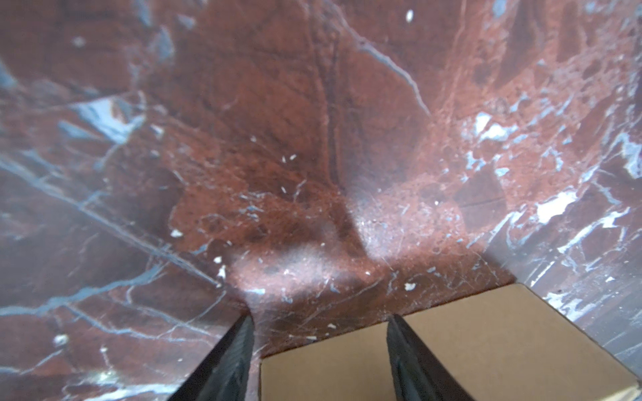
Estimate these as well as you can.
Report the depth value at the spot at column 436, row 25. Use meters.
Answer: 0.061 m.
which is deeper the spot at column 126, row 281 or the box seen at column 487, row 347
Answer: The box seen at column 487, row 347.
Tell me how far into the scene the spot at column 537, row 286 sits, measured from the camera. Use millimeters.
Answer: 141 mm.
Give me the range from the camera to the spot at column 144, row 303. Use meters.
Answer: 0.080 m.
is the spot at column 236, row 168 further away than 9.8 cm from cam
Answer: No.
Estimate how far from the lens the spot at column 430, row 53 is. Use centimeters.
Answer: 6.4 cm.
